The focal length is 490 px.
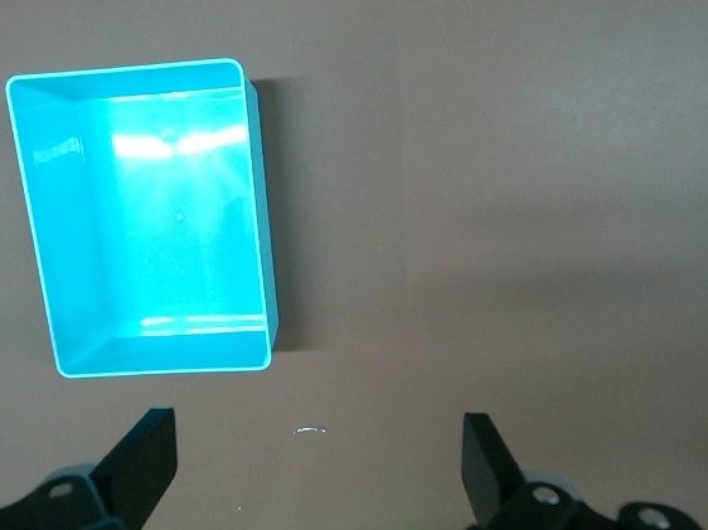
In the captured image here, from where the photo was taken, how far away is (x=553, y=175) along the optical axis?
581 millimetres

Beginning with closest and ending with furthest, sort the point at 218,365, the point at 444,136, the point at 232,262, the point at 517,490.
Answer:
the point at 517,490, the point at 218,365, the point at 444,136, the point at 232,262

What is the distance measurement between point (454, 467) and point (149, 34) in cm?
66.6

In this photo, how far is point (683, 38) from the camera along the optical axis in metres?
0.547

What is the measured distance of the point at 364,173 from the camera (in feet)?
1.922

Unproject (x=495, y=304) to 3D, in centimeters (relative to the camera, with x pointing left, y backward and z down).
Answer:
(-17.7, -61.4, 4.9)

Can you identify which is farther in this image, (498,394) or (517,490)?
(498,394)

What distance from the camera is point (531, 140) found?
1.882 feet

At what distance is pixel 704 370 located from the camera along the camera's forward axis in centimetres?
62.4

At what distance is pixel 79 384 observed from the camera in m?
0.649

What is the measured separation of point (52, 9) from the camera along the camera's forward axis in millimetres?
557

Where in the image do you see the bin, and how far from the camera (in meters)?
[258, 214], 0.523 meters

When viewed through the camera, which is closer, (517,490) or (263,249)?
(517,490)

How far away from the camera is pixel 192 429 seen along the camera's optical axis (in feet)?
2.159

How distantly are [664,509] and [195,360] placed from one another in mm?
518

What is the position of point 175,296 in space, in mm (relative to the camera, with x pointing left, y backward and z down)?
(228, -623, 40)

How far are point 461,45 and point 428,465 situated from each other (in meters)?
0.532

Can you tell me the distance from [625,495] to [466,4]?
2.173ft
